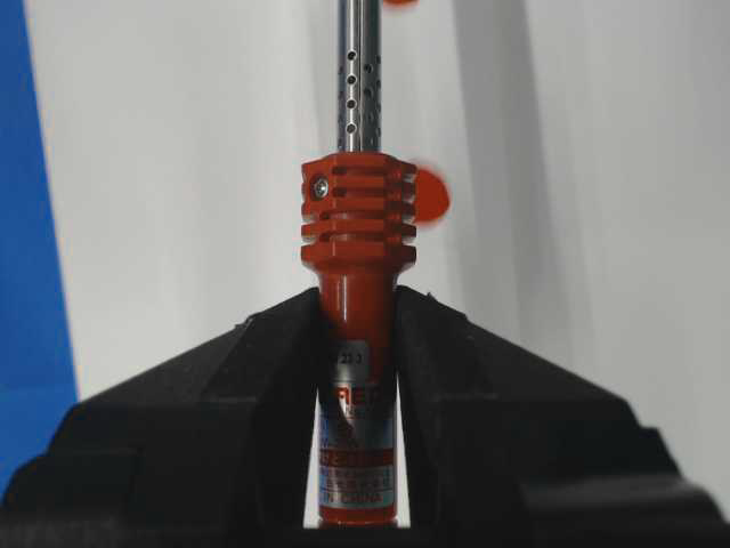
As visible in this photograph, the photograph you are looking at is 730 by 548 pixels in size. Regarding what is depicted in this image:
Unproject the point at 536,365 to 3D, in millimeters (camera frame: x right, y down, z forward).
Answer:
(23, 10, 95)

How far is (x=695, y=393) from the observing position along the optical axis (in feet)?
0.775

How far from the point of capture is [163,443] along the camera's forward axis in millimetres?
74

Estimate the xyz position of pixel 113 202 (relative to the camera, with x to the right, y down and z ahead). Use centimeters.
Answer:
(-7.6, -2.5, 22.8)

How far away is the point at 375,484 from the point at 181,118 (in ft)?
0.440

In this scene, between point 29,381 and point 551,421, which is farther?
point 29,381

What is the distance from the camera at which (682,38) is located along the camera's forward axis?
0.756ft

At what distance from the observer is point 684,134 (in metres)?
0.232

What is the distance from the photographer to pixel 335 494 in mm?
146

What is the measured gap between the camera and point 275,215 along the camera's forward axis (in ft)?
0.752

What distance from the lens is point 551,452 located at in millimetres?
72

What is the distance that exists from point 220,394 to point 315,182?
7.5cm

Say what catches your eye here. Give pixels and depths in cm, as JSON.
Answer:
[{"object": "soldering iron", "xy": [357, 296], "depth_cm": 14.8}]

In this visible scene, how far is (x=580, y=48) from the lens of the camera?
0.753 ft

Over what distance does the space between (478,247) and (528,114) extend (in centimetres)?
4.6

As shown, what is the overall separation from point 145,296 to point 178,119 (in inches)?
2.18

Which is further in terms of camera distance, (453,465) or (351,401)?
(351,401)

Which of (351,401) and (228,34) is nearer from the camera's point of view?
(351,401)
